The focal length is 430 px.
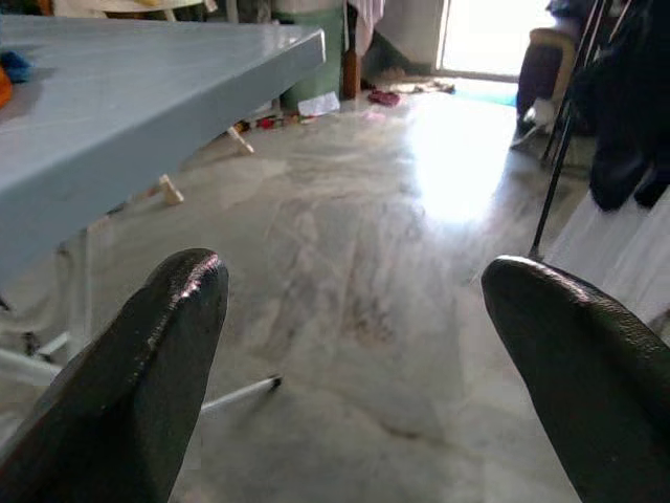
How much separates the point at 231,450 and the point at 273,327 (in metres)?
0.323

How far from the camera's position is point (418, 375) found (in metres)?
0.984

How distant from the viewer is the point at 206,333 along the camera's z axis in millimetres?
86

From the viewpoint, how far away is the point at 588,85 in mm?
725

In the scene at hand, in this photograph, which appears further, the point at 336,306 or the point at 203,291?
the point at 336,306

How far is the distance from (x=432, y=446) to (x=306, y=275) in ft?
1.969

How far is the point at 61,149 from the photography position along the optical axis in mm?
261

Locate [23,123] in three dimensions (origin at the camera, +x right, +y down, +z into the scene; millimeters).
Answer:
(-220, -87, 298)

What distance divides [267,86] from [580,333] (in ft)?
1.497

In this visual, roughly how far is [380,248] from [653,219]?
83.9 centimetres

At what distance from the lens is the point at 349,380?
0.968 metres

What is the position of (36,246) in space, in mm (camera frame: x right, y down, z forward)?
(-164, -1, 230)

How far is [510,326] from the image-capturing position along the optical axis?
9.5cm

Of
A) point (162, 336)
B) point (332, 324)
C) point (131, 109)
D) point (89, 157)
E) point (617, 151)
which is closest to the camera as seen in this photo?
point (162, 336)

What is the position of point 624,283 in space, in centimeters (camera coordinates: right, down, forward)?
(44.6, 5.4, 67.0)

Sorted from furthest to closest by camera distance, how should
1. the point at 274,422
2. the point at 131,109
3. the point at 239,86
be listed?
the point at 274,422, the point at 239,86, the point at 131,109

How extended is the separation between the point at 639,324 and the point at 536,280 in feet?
0.064

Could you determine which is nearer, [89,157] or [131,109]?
[89,157]

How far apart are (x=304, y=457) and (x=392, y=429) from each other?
0.186 metres

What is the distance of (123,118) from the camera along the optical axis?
30.7 cm

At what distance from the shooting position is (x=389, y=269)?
1.301 metres

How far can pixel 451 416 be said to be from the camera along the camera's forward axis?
35.55 inches

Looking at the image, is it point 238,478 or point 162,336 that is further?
point 238,478
